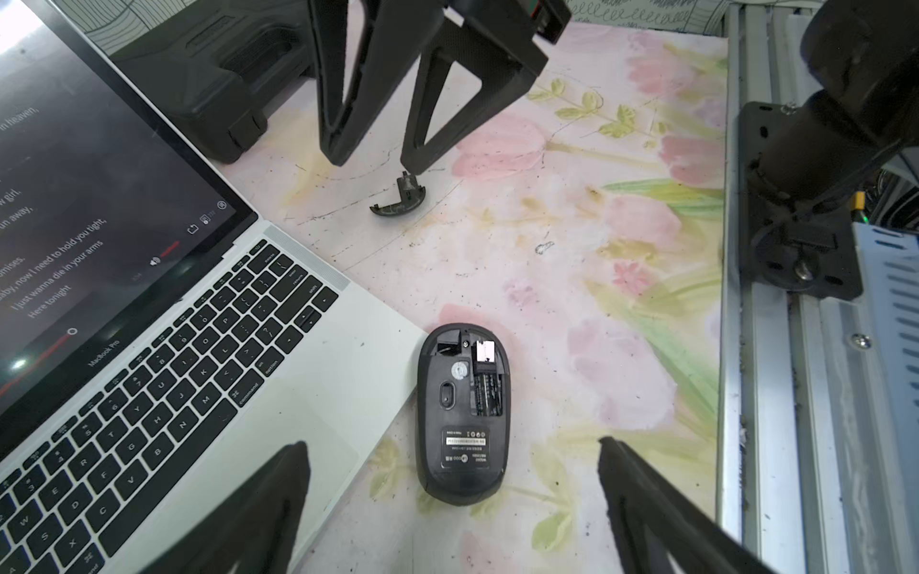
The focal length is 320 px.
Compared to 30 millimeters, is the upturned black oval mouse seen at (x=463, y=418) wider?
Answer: Yes
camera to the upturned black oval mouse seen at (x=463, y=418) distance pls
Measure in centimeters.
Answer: 19.0 centimeters
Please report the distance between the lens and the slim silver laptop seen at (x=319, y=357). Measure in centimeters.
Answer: 23.6 centimeters
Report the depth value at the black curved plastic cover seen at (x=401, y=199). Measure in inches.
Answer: 12.4 inches
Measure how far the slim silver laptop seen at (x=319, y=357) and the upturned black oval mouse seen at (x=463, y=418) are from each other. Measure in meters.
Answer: 0.116 meters
